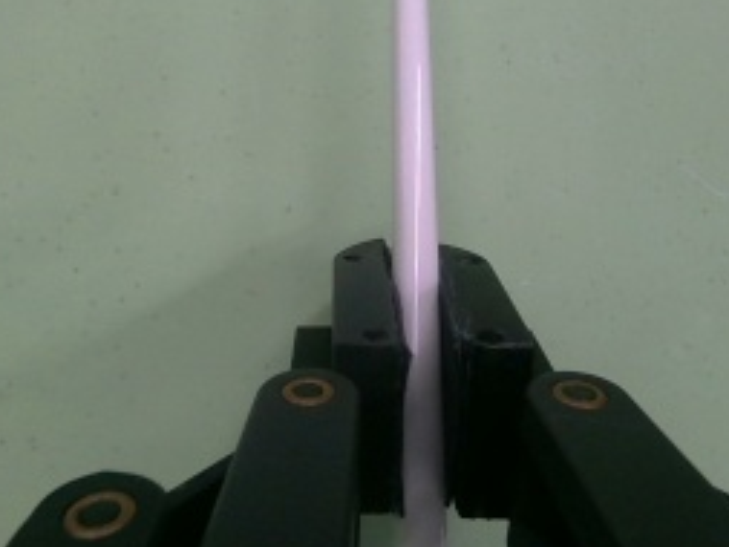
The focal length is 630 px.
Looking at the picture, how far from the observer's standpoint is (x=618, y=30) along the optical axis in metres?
0.148

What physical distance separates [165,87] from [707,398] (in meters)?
0.124

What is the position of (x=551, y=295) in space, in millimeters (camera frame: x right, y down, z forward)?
(37, 4, 125)

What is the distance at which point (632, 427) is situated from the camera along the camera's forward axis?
0.221ft

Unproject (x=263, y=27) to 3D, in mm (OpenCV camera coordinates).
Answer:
(-20, -48, 122)

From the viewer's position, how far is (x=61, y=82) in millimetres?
108

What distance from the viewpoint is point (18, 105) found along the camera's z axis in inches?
4.14

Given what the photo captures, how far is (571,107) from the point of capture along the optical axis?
0.455 feet

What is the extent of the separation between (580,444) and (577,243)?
7.3cm

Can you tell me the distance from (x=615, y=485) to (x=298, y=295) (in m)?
0.065

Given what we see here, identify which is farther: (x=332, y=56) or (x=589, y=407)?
(x=332, y=56)

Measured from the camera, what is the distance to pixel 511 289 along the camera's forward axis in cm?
12.3

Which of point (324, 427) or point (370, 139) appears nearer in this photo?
point (324, 427)

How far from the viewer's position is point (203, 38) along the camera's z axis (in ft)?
0.386

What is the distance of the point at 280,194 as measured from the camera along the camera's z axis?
11.5cm

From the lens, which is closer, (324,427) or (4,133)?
(324,427)

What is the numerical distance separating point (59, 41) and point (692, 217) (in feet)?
0.439

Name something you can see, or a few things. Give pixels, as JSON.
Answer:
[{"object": "pale rod", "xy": [416, 159]}]
